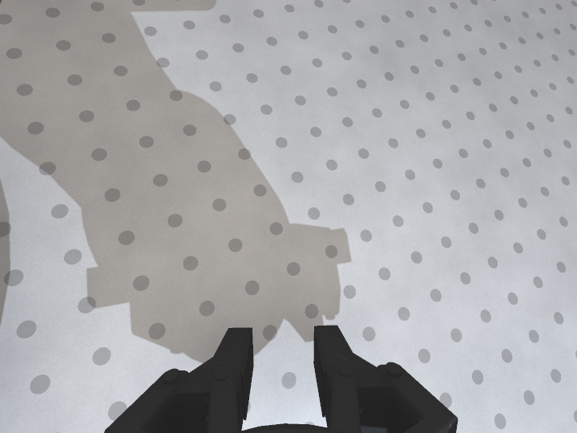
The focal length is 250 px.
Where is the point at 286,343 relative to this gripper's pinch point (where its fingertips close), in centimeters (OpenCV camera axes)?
(0.1, 0.4, 0.8)

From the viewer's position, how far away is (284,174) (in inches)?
5.09

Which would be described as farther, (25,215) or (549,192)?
(549,192)

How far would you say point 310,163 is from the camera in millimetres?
133

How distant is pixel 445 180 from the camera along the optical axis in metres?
0.146

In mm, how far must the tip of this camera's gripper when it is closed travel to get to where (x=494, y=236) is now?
135

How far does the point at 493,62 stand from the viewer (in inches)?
6.99

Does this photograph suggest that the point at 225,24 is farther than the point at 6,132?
Yes

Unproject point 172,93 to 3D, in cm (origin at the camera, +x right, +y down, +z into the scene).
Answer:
(-6.1, -6.4, 12.9)

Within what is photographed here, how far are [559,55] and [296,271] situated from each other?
0.269m

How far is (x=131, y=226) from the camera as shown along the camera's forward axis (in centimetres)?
11.1

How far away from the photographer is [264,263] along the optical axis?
0.384 ft

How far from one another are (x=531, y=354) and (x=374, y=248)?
0.100 meters

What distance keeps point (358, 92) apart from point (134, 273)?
15.5 centimetres

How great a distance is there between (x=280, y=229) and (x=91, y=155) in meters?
0.094

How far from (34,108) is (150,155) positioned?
0.056 meters

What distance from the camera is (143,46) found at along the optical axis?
5.21 inches

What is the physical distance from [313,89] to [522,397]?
0.642 ft

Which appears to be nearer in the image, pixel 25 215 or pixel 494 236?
pixel 25 215

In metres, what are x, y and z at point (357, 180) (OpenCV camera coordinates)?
(0.038, -0.020, 0.136)

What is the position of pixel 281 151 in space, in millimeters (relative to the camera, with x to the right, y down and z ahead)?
(-4, -35, 132)

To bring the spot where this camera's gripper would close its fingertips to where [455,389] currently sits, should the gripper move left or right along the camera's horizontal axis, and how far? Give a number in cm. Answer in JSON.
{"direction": "right", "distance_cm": 8.3}

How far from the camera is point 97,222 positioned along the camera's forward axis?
0.356 ft

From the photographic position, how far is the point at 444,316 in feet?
0.414
